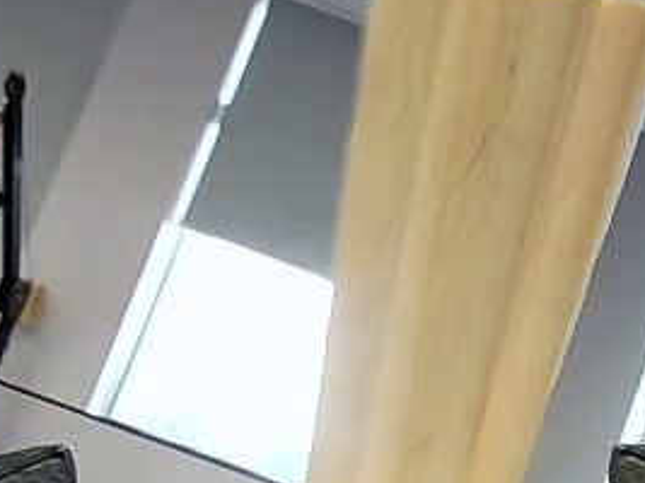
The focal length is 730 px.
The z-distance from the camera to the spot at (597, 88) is 10 cm.
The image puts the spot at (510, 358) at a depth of 11 cm.
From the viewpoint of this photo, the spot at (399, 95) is 11 cm away.
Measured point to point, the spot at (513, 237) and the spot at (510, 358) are 2 cm apart.
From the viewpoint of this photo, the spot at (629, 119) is 11 cm away.
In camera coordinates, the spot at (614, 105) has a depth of 10 cm.
